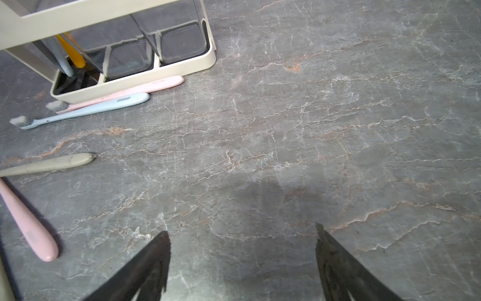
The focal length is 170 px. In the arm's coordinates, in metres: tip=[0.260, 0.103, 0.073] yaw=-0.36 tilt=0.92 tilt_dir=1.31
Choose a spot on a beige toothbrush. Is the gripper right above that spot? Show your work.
Beige toothbrush: at (74, 160)
Spot straight below the gripper: (251, 239)
Gap right in the image ≈ -0.205 m
Gap up in the image ≈ 0.074 m
Image right, in the arm's axes = (cos(yaw), sin(yaw)) = (cos(-0.36), sin(-0.36)) = (0.936, -0.352)
Image up, in the arm's axes = (-sin(yaw), cos(yaw)) = (0.352, 0.936)
Move = gap right * image right + gap up * image up = -0.205 * (0.936, -0.352) + 0.074 * (0.352, 0.936) = (-0.166, 0.141) m
New position = tip + move = (0.260, 0.103) + (-0.166, 0.141) = (0.094, 0.244) m
Distance to move = sqrt((-0.166)^2 + 0.141^2) = 0.218 m
Lined up (within 0.02 m)? 0.218 >= 0.02, so no
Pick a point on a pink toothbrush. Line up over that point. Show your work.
Pink toothbrush: at (57, 105)
Spot straight below the gripper: (251, 239)
Gap right in the image ≈ -0.257 m
Gap up in the image ≈ 0.147 m
Image right, in the arm's axes = (cos(yaw), sin(yaw)) = (cos(-0.36), sin(-0.36)) = (0.936, -0.352)
Image up, in the arm's axes = (-sin(yaw), cos(yaw)) = (0.352, 0.936)
Move = gap right * image right + gap up * image up = -0.257 * (0.936, -0.352) + 0.147 * (0.352, 0.936) = (-0.189, 0.228) m
New position = tip + move = (0.260, 0.103) + (-0.189, 0.228) = (0.071, 0.331) m
Distance to move = sqrt((-0.189)^2 + 0.228^2) = 0.296 m
Lined up before moving (within 0.02 m)? 0.296 >= 0.02, so no
